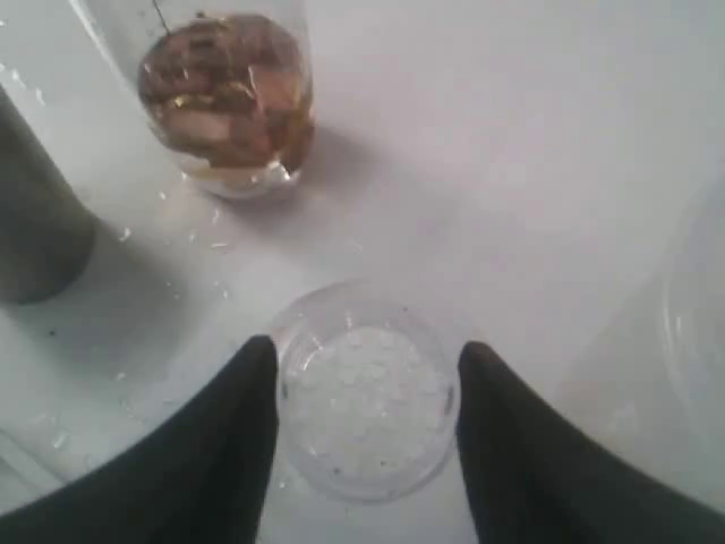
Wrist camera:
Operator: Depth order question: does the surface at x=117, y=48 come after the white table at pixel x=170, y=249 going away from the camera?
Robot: No
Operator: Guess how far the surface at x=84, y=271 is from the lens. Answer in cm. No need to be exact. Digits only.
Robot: 27
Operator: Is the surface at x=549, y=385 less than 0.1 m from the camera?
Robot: No
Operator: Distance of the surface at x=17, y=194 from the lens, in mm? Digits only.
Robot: 228
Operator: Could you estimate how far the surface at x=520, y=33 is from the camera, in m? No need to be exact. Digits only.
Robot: 0.34
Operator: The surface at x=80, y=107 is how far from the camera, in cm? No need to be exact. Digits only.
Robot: 32
